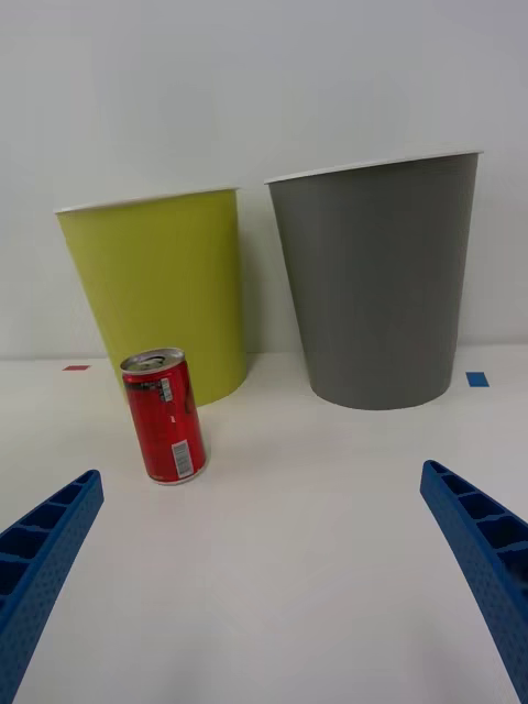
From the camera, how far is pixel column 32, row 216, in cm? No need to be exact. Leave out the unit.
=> 64
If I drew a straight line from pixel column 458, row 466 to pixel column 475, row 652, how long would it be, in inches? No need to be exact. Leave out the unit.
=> 6
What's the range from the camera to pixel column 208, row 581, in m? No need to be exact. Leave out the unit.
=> 0.26
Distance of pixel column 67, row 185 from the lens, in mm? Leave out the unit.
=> 612
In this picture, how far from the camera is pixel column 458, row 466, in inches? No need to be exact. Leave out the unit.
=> 13
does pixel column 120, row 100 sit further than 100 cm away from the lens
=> Nope
